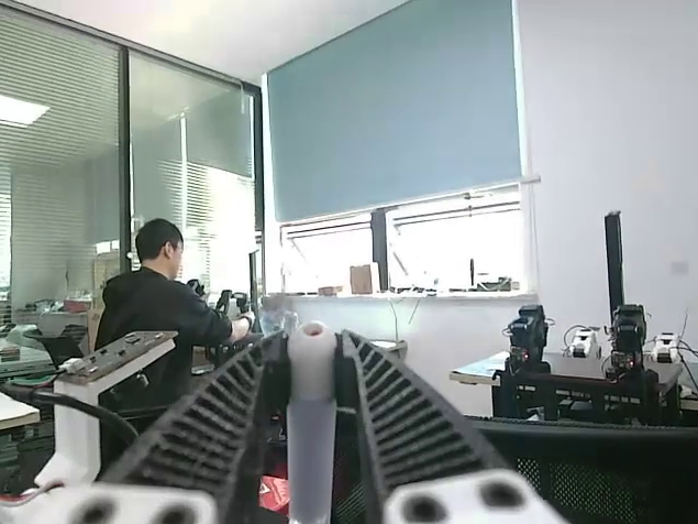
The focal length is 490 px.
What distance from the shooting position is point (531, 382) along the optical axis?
118.7 centimetres

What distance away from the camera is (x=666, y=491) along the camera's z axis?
1.382 ft

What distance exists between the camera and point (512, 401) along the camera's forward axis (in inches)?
47.52

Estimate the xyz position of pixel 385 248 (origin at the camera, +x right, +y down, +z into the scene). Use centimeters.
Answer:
(18.8, -7.1, 256.5)

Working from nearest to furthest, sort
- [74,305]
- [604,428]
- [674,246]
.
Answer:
[604,428] → [674,246] → [74,305]

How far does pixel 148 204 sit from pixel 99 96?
644mm

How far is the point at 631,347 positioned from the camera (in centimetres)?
103.9

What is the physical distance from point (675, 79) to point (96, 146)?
2.770 meters

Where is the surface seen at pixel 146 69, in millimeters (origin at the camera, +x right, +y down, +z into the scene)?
(-1205, -1145, 2991)

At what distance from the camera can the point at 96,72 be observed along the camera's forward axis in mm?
2816

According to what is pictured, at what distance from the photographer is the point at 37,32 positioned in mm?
2629

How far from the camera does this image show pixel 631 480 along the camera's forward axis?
430mm

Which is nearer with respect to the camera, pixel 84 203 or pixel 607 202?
pixel 607 202

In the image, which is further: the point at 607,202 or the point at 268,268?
the point at 268,268

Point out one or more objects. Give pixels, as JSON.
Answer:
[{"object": "pen", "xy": [310, 428]}]

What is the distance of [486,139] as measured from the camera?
2.110 meters

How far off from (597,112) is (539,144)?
230 mm

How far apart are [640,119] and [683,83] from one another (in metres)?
0.160
